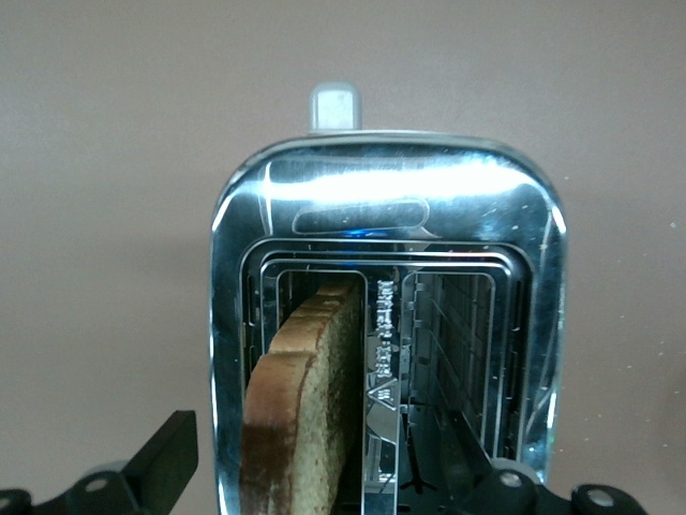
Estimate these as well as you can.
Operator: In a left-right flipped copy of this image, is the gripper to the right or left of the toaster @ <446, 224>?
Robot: right
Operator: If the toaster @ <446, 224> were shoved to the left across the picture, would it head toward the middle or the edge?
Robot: the middle
